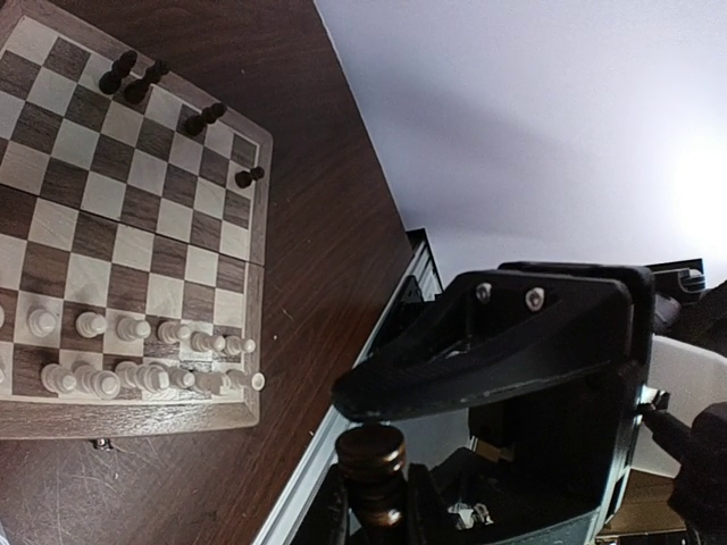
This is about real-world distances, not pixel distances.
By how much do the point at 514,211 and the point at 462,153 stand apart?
0.143 meters

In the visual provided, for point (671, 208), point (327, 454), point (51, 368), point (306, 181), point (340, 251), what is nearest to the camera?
point (51, 368)

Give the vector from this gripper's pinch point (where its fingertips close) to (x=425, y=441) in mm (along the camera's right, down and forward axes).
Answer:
(93, 237, 567)

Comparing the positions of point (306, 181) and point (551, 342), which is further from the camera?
point (306, 181)

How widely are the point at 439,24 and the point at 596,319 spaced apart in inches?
24.14

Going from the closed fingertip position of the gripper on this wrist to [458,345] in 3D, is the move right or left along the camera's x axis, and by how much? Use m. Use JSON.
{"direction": "right", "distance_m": 0.027}

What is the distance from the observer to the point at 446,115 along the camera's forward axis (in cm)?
60.5

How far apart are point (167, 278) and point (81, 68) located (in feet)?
0.564

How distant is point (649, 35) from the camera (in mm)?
404

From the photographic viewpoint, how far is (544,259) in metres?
0.694

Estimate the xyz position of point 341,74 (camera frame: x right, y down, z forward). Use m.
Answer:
(-0.054, -0.343, 0.562)

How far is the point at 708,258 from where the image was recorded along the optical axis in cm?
55.6

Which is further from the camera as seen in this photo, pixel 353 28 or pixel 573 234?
pixel 573 234

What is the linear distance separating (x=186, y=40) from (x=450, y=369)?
39.4 centimetres

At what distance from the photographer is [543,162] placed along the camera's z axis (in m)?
0.593

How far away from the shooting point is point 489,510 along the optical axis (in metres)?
0.122

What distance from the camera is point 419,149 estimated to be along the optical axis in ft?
2.154

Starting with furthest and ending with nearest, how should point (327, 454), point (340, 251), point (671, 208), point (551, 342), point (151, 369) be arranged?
1. point (671, 208)
2. point (340, 251)
3. point (327, 454)
4. point (151, 369)
5. point (551, 342)

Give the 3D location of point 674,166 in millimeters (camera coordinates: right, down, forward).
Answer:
(518, -202, 499)

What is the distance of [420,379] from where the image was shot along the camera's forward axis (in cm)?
8.3

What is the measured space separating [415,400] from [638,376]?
7.9 cm

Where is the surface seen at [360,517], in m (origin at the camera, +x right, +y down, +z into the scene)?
(-0.003, 0.056, 0.081)

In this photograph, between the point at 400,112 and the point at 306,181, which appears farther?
the point at 400,112

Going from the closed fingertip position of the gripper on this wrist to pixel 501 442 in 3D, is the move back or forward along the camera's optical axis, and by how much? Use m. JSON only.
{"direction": "forward", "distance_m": 0.043}

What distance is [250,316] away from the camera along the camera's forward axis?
12.58 inches

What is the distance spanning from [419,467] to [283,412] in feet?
1.021

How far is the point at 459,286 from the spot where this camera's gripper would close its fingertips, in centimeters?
6.8
